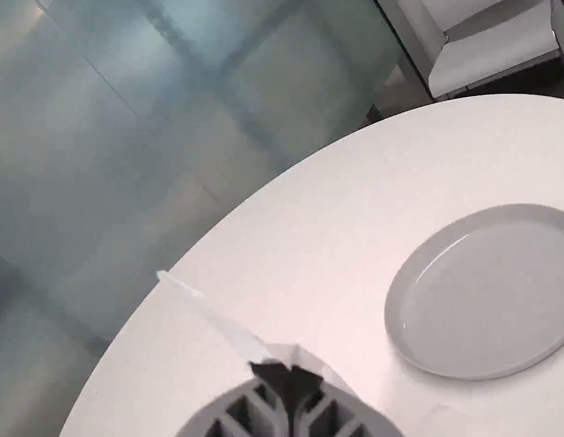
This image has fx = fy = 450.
### Could you estimate how much farther the surface at <537, 118> is from the camera than the surface at <514, 309> (centimeters)? A rough figure will do.
18 cm

### Okay, the surface at <341, 5> versus the surface at <224, 127>: which one's closer to the camera?
the surface at <224, 127>

### hey which is further back, the surface at <274, 398> or the surface at <31, 236>
the surface at <31, 236>

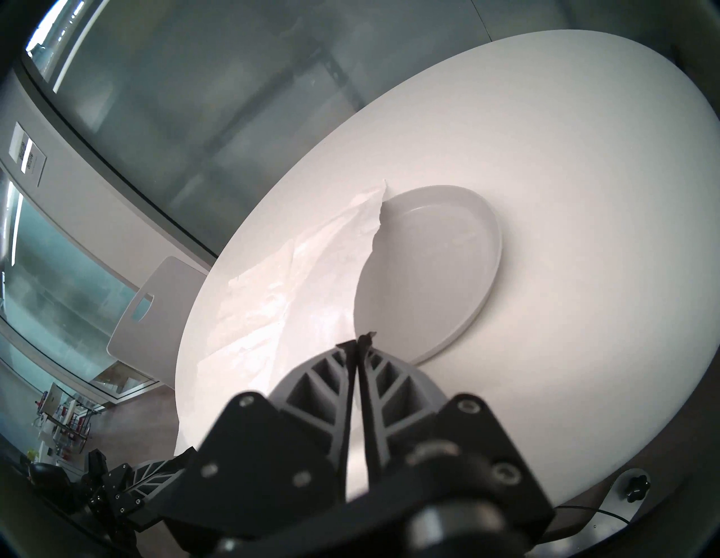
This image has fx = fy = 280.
### Okay, the surface at <574, 254> versus the surface at <591, 418>: which one's closer to the camera?
the surface at <591, 418>

### hey which is further back, the surface at <288, 422> or the surface at <199, 59>
the surface at <199, 59>

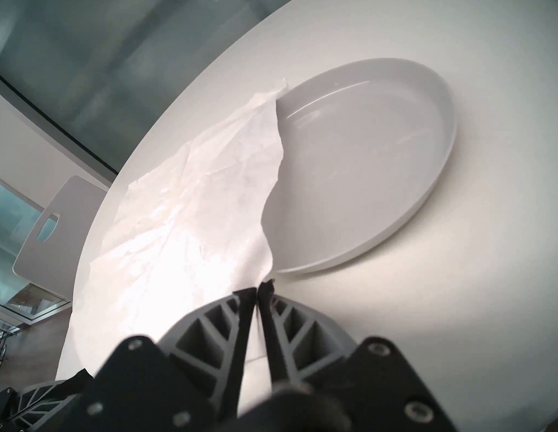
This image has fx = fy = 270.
### Okay, the surface at <375, 30> versus the surface at <300, 341>: which one's closer to the camera?
the surface at <300, 341>

### hey which is further back, the surface at <56, 318> or the surface at <179, 194>
the surface at <56, 318>

